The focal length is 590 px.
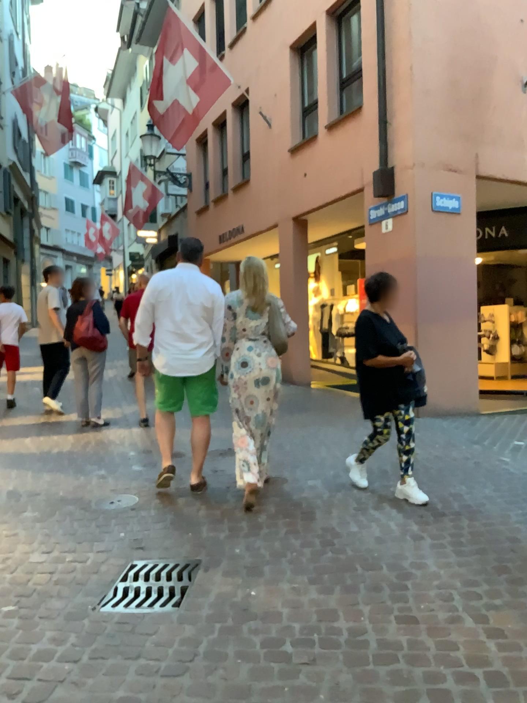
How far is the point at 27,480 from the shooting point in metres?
4.26

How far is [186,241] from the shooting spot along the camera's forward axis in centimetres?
416

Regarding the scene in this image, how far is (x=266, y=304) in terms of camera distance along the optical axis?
13.3ft

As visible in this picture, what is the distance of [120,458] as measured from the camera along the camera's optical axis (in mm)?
4863

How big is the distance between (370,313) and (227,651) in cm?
227

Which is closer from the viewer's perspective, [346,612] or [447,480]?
[346,612]

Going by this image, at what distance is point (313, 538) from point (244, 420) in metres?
1.03

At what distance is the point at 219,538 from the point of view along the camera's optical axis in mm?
3275

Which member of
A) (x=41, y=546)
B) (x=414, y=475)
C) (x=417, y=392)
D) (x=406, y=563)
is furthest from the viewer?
(x=414, y=475)

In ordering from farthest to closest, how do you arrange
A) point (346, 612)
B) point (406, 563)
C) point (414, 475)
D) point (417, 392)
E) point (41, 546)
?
1. point (414, 475)
2. point (417, 392)
3. point (41, 546)
4. point (406, 563)
5. point (346, 612)

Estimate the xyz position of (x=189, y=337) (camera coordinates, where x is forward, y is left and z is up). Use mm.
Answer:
(3998, 495, 41)

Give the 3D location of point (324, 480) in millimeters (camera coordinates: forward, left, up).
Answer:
(4203, -438, -974)

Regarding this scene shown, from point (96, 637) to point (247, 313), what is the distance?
229 centimetres

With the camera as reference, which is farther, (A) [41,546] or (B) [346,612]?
(A) [41,546]

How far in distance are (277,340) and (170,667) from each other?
2346 mm

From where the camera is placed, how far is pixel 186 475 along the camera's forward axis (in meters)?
4.12

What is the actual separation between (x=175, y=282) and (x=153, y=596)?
2071 millimetres

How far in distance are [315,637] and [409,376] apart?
1.95 metres

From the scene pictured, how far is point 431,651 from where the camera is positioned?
2.16 metres

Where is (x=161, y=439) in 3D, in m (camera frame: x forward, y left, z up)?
(4.14, 0.70, -0.67)

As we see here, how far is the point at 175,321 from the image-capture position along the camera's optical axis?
4.00 m

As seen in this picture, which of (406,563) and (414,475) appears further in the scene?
(414,475)

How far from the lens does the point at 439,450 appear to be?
4789 millimetres
